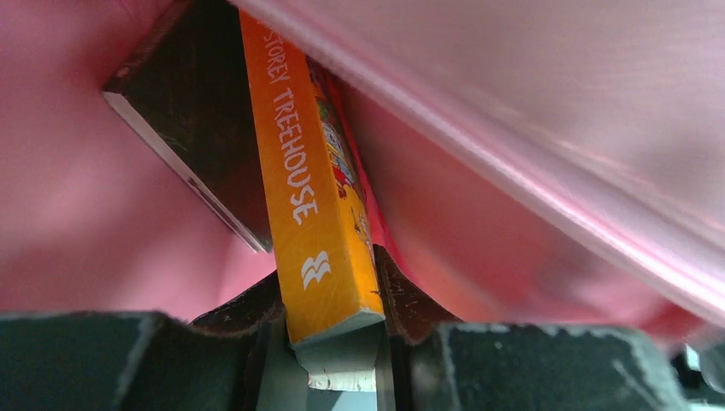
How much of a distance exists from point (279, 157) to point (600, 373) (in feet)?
0.33

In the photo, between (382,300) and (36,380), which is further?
(382,300)

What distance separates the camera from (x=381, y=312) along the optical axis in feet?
0.28

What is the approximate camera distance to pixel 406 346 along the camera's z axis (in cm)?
4.4

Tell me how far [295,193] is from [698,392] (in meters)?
0.52

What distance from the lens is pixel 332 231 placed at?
0.322ft

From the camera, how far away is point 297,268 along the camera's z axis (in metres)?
0.10

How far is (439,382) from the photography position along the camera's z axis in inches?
1.42

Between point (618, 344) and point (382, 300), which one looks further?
point (382, 300)

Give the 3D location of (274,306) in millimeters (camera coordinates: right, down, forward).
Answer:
(-20, 23, 86)

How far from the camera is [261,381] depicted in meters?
0.06

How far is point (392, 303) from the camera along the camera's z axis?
3.39 inches

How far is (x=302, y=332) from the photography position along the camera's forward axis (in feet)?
0.30

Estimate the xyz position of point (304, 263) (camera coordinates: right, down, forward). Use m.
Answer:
(-0.015, 0.015, 0.098)

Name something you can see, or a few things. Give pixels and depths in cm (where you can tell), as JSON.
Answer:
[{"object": "orange Treehouse book", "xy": [312, 197], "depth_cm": 10.4}, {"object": "dark book", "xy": [201, 120]}]

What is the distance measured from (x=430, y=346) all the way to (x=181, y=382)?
0.03 meters
